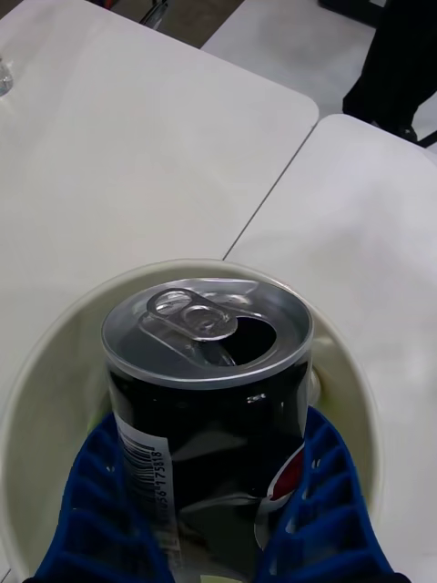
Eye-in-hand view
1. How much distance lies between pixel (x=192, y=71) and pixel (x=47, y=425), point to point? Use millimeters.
575 millimeters
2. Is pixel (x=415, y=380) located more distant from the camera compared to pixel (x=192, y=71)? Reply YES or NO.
NO
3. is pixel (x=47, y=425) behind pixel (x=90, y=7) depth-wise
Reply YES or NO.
NO
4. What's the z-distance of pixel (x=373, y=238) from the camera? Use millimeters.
474 millimeters
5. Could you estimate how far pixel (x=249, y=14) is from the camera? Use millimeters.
1886 millimeters
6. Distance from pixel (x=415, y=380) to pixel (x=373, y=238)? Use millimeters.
186 millimeters
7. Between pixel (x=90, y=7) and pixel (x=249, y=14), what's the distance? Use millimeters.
1630 millimeters
